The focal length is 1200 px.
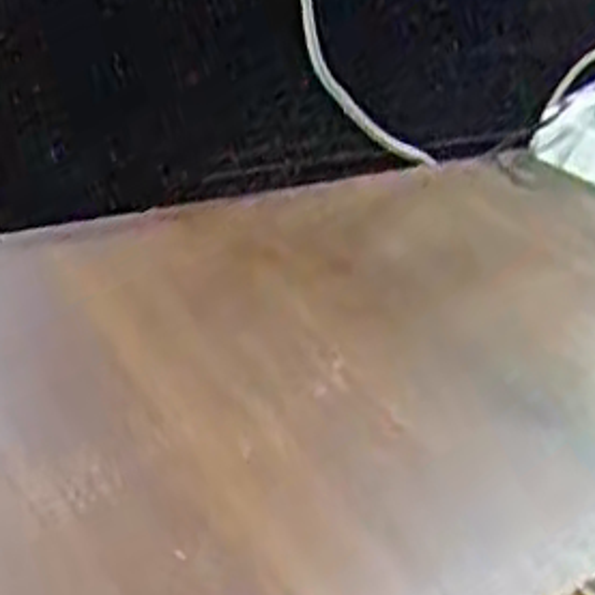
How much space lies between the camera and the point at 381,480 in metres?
0.70

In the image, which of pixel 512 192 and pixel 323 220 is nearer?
pixel 323 220

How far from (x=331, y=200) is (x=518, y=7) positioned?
32.85 inches

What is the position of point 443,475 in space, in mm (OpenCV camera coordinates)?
(88, 107, 728)

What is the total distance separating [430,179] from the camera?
36.70 inches

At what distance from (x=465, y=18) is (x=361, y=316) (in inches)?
35.66

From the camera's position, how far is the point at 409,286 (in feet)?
2.66

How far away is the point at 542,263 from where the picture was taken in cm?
86.8

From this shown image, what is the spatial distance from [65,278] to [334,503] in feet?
0.83

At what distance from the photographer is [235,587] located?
61.9cm

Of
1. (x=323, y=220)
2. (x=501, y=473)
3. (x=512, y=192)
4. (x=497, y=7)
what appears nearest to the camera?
(x=501, y=473)

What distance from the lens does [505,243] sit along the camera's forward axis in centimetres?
88.0

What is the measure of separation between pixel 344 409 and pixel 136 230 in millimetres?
213

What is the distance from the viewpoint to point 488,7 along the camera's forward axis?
5.197ft

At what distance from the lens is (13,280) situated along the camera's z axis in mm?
824

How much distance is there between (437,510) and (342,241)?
0.20 meters

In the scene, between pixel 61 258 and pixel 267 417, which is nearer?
pixel 267 417

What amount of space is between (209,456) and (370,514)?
0.386ft

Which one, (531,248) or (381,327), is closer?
(381,327)

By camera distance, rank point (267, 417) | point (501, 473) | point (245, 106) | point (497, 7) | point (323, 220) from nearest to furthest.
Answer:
point (267, 417) < point (501, 473) < point (323, 220) < point (245, 106) < point (497, 7)

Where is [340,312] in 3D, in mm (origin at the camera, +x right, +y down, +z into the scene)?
(27, 10, 764)

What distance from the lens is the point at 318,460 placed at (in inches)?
26.88

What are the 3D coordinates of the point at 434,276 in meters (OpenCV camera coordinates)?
(0.093, -0.014, 0.831)
